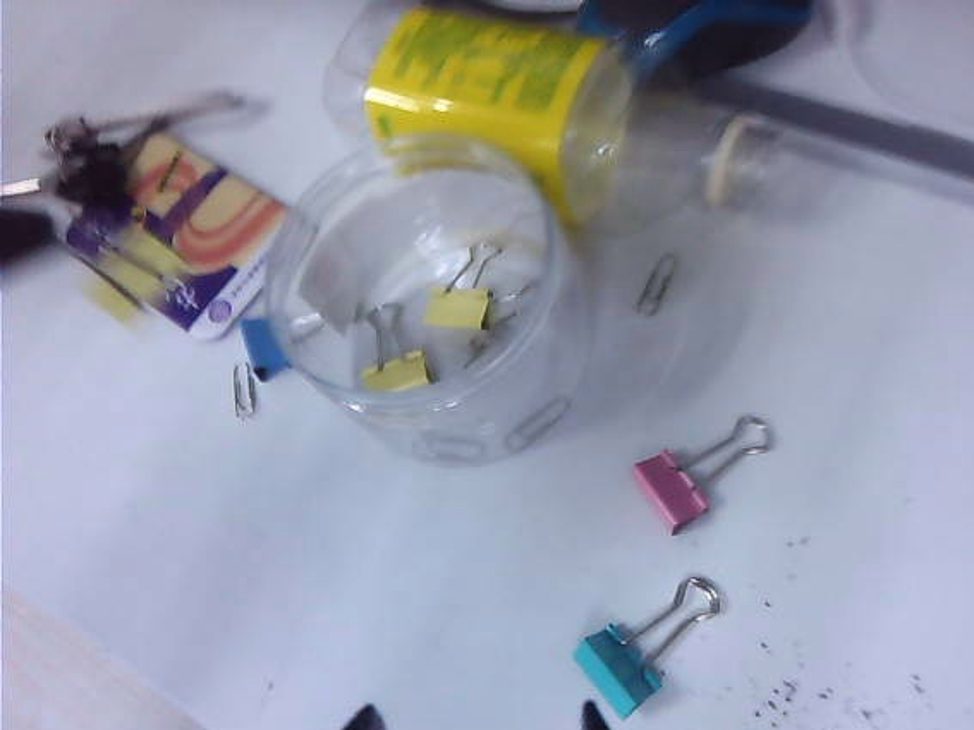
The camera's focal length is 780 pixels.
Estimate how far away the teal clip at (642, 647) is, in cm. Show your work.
True size: about 5.0 cm
Opposite edges: (595, 686), (716, 587)
Size in pixels = sqrt((716 - 595)^2 + (686 - 587)^2) = 156 px
Distance = focal length * true size / size in pixels = 780 * 5.0 / 156 = 25.0 cm
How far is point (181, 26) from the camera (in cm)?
41.2
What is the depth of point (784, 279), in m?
0.29
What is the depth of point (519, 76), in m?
0.28
